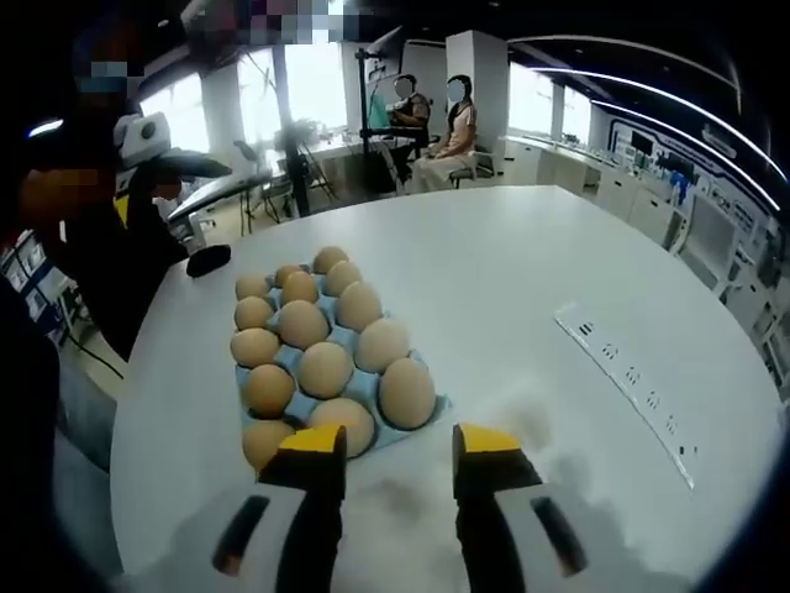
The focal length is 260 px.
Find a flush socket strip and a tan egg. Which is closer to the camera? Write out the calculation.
Flush socket strip: at (605, 349), depth ≈ 21.7 cm
Tan egg: at (407, 394), depth ≈ 15.9 cm
Compare the depths: 15.9 < 21.7
Closer to the camera: tan egg
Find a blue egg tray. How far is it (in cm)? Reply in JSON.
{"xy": [361, 388], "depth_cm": 16.9}
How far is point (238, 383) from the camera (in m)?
0.17
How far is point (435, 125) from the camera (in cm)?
358.6
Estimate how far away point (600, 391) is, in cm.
18.2
